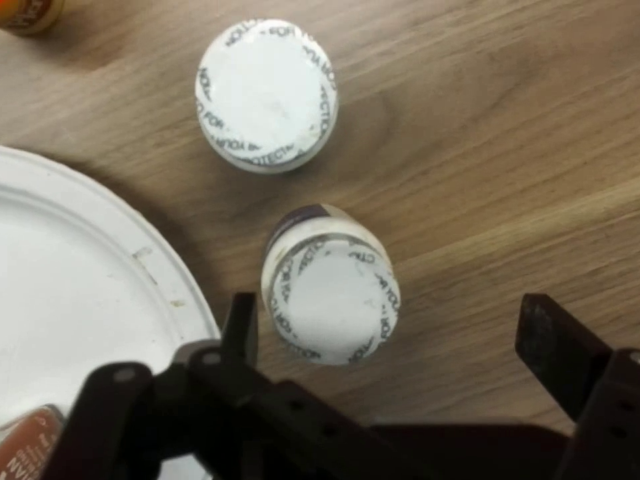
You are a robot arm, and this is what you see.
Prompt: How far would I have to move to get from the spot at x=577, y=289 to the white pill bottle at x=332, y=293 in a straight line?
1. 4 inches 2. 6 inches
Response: 2

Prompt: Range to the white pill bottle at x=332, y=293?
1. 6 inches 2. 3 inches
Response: 1

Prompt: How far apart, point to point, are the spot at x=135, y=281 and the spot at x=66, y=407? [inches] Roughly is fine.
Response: 3 inches

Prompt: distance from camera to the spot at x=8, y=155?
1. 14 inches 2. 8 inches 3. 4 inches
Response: 2

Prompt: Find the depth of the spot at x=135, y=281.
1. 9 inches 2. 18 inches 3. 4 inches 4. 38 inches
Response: 1

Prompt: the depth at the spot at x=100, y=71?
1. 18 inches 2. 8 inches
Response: 2

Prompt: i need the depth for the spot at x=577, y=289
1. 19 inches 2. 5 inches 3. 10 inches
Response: 3

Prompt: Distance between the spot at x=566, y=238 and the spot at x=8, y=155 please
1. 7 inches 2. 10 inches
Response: 2

